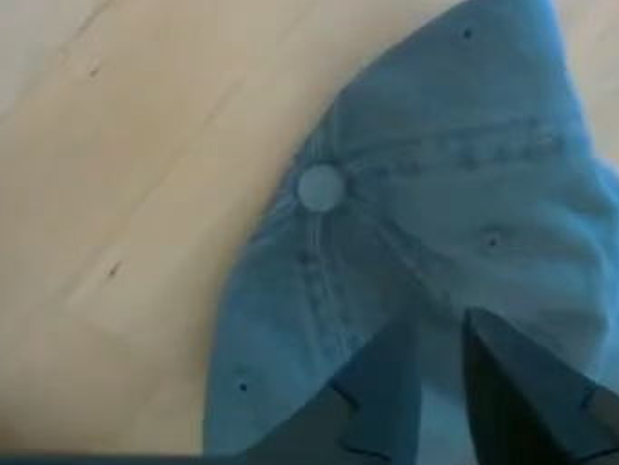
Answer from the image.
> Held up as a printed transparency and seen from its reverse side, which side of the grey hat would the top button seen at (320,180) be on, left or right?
right
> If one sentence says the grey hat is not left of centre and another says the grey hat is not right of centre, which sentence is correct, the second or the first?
the first
